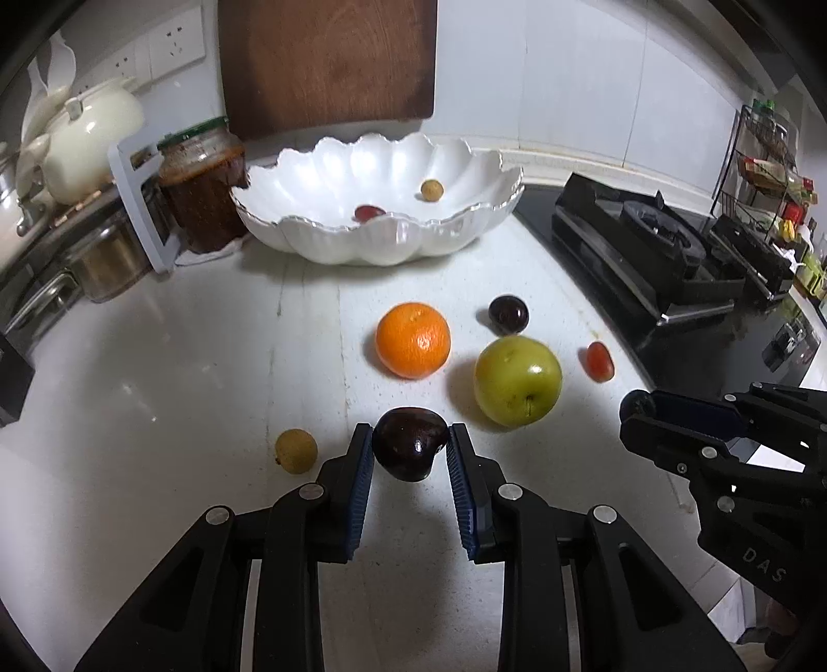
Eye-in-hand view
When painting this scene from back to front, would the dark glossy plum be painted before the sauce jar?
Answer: no
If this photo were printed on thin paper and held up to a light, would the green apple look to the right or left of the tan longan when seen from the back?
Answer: left
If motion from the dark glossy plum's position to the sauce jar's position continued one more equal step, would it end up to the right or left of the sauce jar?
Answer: left
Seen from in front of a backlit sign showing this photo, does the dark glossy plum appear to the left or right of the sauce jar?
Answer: right
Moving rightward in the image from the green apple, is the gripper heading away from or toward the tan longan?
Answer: away from
